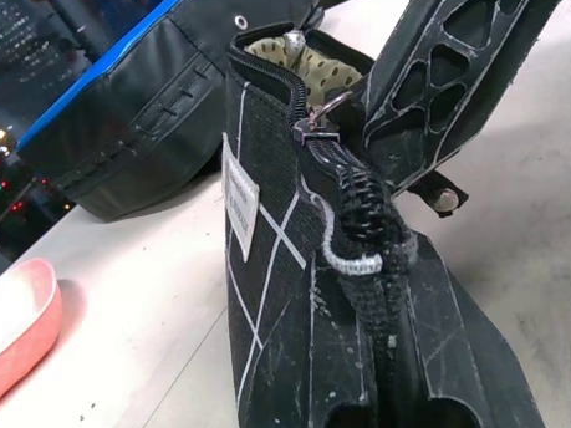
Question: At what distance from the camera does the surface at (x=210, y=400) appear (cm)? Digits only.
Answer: 20.5

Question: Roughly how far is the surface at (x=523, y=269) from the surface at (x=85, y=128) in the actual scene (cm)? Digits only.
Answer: 35.3

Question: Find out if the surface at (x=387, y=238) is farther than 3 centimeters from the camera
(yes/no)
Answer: Yes.

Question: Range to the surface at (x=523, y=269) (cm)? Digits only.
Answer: 16.3

